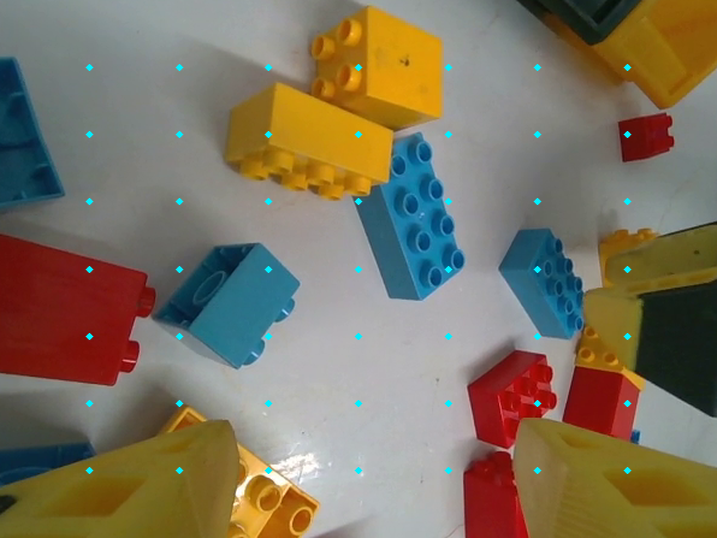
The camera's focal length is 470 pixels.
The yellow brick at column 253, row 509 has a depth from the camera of 148 millimetres.
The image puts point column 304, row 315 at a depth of 183 millimetres.
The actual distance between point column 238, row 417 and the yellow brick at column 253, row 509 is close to 31 millimetres.
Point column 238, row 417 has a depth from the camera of 166 millimetres.
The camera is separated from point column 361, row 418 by 201 millimetres.
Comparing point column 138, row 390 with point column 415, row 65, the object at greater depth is point column 415, row 65.
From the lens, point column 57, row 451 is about 129 millimetres away.
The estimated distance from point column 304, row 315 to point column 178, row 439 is 101 millimetres.
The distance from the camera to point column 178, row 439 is 83 millimetres.
